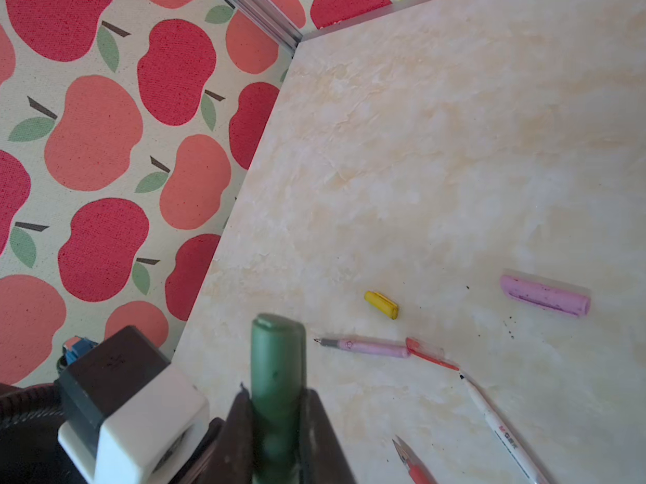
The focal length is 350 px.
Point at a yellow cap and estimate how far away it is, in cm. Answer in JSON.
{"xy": [382, 304], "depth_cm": 37.4}
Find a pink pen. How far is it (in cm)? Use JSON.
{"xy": [364, 345], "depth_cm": 37.4}
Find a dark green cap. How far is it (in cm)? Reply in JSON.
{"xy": [278, 371], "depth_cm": 8.4}
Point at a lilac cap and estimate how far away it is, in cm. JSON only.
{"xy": [545, 295], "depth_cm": 27.0}
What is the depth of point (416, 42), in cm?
47.8
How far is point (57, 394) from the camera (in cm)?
13.6
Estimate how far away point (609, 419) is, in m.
0.232
